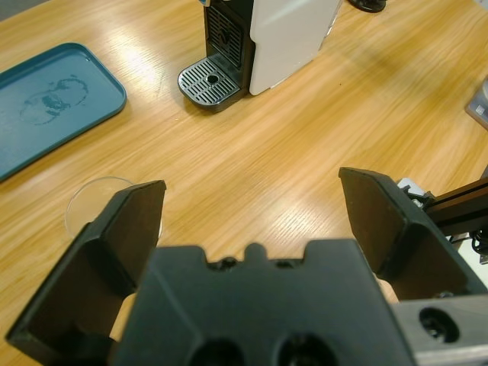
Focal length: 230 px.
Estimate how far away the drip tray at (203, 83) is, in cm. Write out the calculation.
Actual span ≈ 8.9 cm
Edges: (187, 68), (229, 105)
Span in pixels = √((229 − 187)² + (105 − 68)²) = 56 px
Depth = focal length × actual span / span in pixels = 230 × 8.9 / 56 = 36.6 cm
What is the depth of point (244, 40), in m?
0.292
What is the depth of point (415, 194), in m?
0.341
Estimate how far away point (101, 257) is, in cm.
7.4
